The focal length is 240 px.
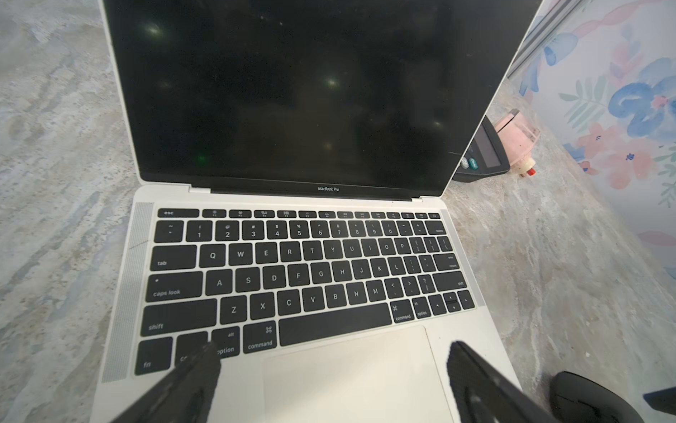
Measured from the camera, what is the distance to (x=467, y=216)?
1.043 ft

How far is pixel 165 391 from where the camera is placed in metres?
0.067

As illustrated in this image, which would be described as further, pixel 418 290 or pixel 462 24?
pixel 418 290

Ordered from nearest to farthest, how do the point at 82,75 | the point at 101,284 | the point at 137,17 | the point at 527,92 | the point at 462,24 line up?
1. the point at 137,17
2. the point at 101,284
3. the point at 462,24
4. the point at 82,75
5. the point at 527,92

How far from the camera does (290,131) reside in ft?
0.616

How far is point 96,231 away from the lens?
16.2 cm

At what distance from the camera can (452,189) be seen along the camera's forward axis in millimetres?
335

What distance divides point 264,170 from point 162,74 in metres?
0.086

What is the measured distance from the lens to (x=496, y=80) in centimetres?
23.0

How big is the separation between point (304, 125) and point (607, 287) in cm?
48.9

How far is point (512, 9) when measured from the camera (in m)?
0.195

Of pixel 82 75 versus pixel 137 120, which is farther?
pixel 82 75

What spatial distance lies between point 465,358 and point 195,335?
0.502 ft

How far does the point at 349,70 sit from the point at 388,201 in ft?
0.443

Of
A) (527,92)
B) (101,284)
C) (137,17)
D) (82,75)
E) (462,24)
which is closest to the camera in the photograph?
(137,17)

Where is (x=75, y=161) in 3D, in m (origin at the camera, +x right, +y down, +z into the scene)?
(-0.196, -0.035, 0.177)

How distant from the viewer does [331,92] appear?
18.0 cm

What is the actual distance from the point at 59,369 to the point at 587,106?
2.969 feet

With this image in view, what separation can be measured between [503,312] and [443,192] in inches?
5.53

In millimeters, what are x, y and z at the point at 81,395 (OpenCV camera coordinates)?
(-138, 93, 126)

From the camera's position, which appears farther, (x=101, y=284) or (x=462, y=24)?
(x=462, y=24)

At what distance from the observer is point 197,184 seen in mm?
193

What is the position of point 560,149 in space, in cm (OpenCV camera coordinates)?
(50.2, -13.2, 55.0)
